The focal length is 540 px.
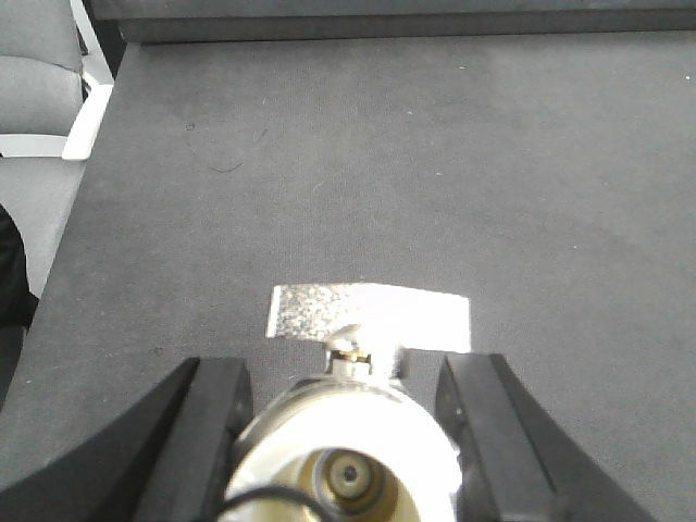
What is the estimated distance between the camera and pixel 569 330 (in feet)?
1.76

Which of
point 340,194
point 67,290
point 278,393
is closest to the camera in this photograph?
point 278,393

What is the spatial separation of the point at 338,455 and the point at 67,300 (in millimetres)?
531

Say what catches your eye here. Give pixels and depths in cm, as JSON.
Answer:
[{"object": "light grey smooth floor", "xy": [38, 208], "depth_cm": 86.6}, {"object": "silver metal valve", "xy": [351, 434], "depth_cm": 9.3}, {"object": "conveyor", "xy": [435, 163], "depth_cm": 68.1}]

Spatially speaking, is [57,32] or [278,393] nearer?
[278,393]

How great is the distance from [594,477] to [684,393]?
515 mm

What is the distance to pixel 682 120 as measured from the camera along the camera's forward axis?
28.81 inches

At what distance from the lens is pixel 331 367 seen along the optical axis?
0.12m

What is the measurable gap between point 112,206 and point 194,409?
1.990ft

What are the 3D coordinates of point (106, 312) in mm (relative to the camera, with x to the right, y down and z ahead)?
(-234, 77, 549)

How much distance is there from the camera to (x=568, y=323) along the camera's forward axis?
54.1 centimetres

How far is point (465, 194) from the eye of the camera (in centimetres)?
65.0

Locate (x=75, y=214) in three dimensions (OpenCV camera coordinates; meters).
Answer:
(-0.292, -0.025, 0.606)

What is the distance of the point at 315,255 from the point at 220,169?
0.611 ft

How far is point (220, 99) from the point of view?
77.2 cm

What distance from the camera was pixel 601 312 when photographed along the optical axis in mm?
548

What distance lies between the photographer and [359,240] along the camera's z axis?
608 millimetres

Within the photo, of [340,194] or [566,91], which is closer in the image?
[340,194]
